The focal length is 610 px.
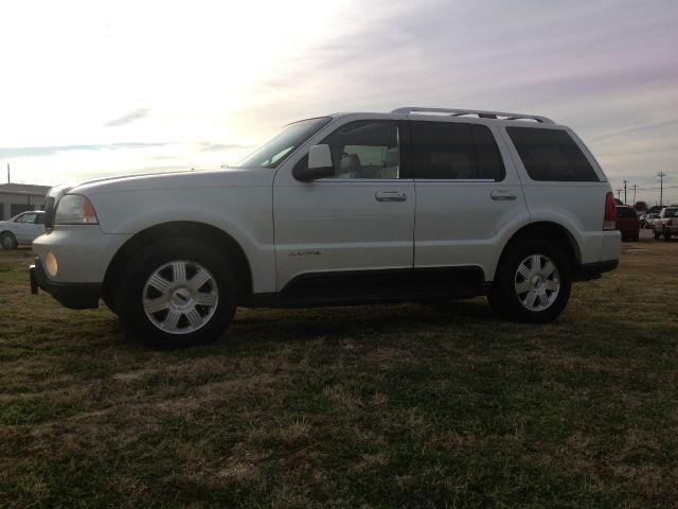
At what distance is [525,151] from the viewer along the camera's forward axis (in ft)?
18.8

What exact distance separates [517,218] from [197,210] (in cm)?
283

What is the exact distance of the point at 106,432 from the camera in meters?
2.86

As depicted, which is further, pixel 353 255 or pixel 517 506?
pixel 353 255

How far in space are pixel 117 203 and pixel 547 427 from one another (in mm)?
3189

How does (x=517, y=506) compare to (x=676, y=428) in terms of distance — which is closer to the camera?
(x=517, y=506)

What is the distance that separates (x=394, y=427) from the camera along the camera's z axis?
2.95 meters

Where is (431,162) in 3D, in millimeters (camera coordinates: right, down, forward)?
(805, -795, 5309)

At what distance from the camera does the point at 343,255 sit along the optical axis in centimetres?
488

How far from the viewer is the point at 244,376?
3.79 metres

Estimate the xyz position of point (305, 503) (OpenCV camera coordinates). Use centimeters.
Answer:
(-12, 91, 224)

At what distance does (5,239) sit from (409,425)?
22612 millimetres

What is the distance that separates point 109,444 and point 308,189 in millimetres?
2605

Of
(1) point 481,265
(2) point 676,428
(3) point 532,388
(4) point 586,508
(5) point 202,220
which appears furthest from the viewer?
(1) point 481,265

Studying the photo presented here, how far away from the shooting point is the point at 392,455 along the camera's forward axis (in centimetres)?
263

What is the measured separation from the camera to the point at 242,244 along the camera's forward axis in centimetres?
462

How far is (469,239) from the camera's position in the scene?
5.35 meters

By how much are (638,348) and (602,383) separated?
1.16 meters

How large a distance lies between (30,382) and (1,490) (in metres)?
1.49

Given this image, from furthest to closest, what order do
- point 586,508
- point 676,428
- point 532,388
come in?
point 532,388 → point 676,428 → point 586,508

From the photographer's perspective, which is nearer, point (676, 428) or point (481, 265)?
point (676, 428)

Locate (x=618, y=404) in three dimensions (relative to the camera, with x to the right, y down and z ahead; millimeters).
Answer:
(1532, 822, 3355)

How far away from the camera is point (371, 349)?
458 centimetres
